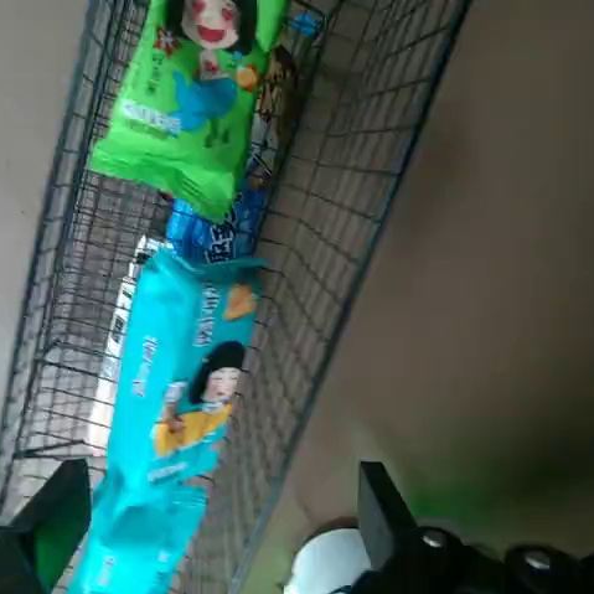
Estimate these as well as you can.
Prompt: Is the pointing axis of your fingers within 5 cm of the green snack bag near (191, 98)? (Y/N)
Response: N.

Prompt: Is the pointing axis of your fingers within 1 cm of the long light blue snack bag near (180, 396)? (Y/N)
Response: N.

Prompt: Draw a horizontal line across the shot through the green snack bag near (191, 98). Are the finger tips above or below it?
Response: Below.

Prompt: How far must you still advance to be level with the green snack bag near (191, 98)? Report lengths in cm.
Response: 2.3

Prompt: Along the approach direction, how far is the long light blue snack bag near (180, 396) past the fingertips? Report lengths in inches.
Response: 1.3

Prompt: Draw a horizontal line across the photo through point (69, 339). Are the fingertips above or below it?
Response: Below.

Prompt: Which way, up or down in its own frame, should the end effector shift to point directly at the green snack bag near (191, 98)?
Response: up

